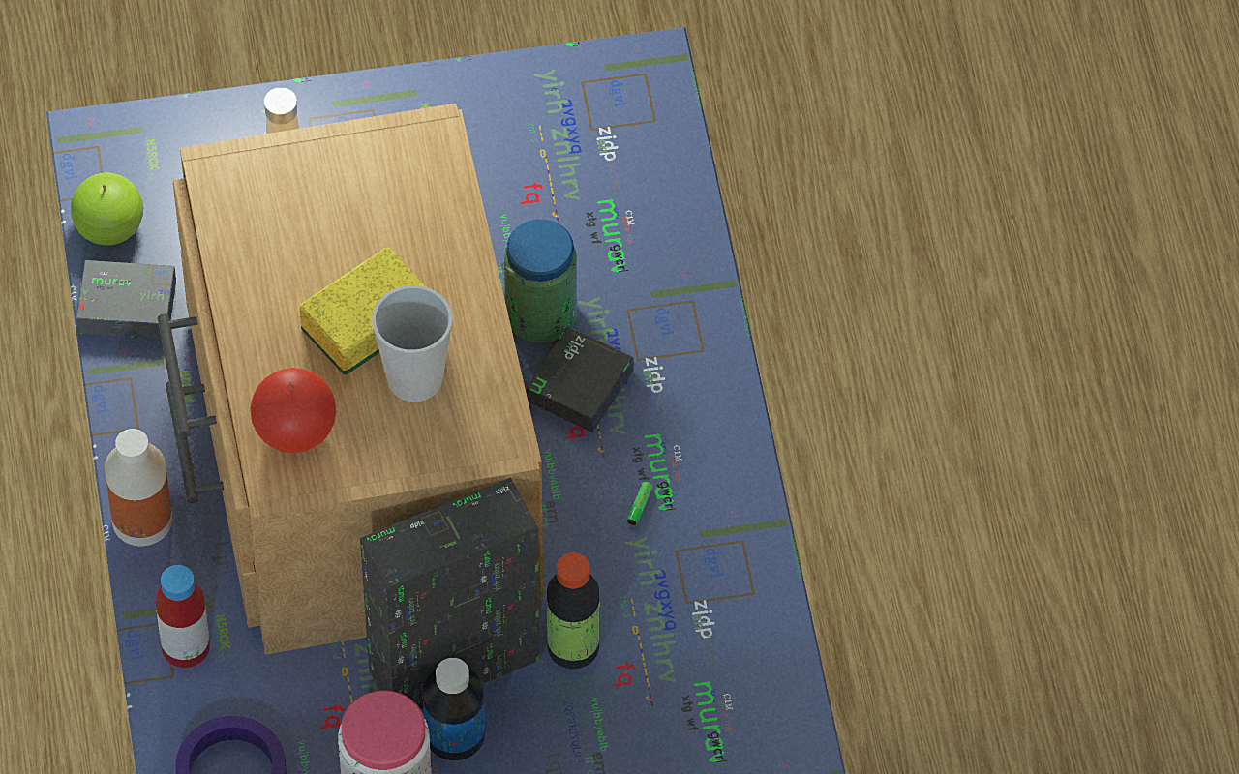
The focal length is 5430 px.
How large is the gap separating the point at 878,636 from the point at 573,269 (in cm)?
112.4

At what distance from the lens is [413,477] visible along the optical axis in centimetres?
482.7

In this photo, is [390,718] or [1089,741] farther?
[1089,741]

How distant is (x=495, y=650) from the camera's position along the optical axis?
495.6cm

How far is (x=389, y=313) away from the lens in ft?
15.850

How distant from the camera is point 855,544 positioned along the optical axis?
6182 mm

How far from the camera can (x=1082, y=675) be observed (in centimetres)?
609.2

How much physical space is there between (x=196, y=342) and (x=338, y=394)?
262 millimetres

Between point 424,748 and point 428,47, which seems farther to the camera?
point 428,47

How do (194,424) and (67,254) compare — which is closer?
(194,424)

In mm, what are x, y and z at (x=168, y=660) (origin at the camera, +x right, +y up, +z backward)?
(-416, -252, -5005)

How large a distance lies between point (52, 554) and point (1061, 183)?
127.8cm

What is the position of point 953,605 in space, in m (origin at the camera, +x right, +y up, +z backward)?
(0.378, -0.247, -6.140)

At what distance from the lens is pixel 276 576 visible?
4898 mm

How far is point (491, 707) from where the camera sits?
196.25 inches

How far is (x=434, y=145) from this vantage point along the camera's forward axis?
501.9 cm

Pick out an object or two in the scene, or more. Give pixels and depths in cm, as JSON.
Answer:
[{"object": "jar", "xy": [384, 736], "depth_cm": 483.7}]

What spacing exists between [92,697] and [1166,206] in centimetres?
140.7
